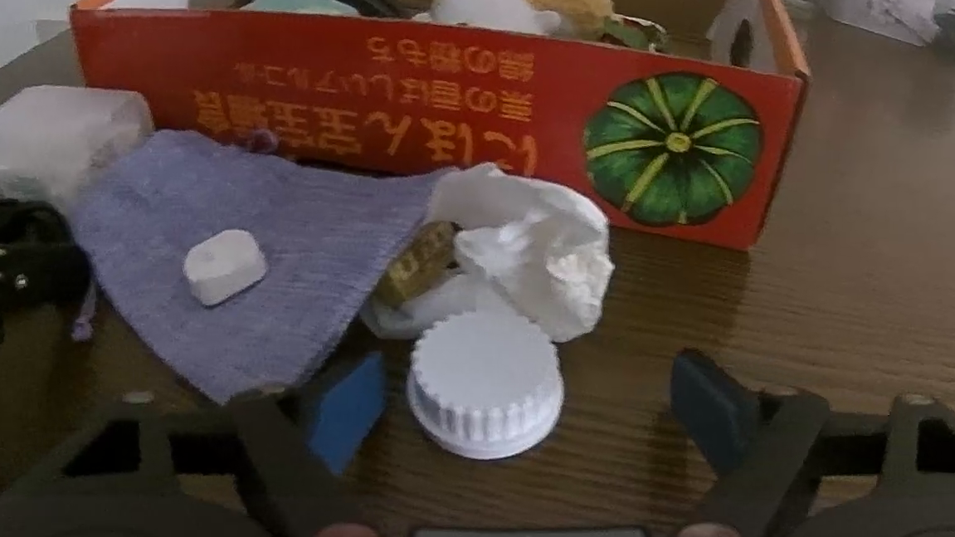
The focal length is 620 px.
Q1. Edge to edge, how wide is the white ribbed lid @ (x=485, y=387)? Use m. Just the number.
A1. 0.040

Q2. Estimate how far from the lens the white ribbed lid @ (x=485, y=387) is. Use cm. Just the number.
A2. 14.8

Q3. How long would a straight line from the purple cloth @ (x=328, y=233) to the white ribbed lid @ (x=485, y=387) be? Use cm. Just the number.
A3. 7.6

